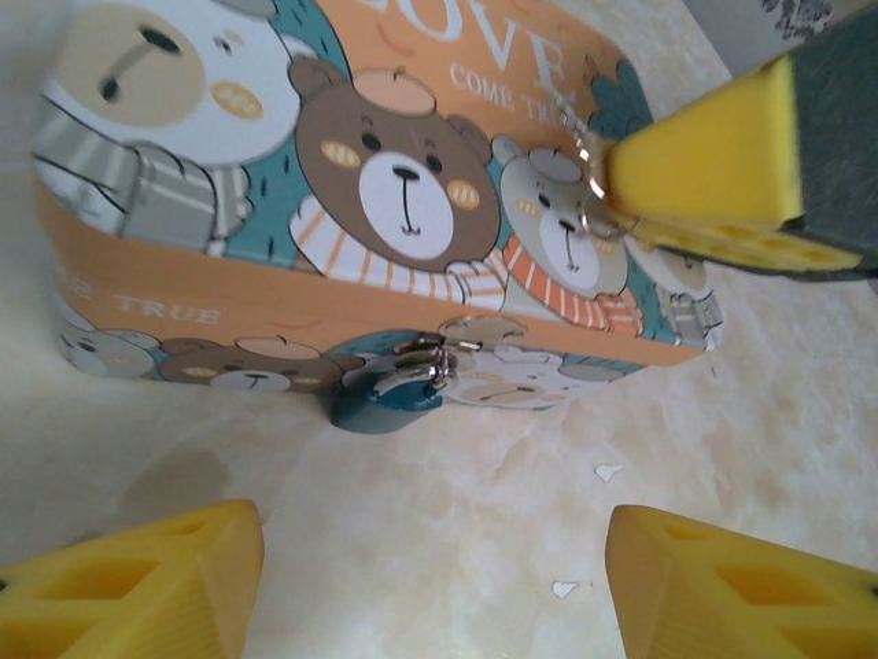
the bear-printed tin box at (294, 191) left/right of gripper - left
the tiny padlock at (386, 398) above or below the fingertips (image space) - above
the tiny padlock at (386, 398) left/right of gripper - left
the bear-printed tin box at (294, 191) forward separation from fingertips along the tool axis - 3.0 cm
